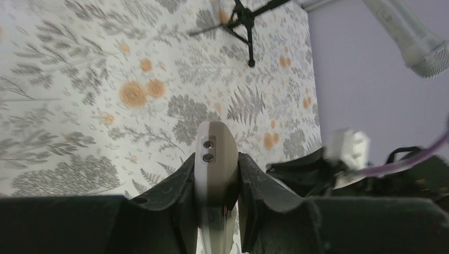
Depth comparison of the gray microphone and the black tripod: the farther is the black tripod.
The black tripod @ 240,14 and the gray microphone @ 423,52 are 307 mm apart.
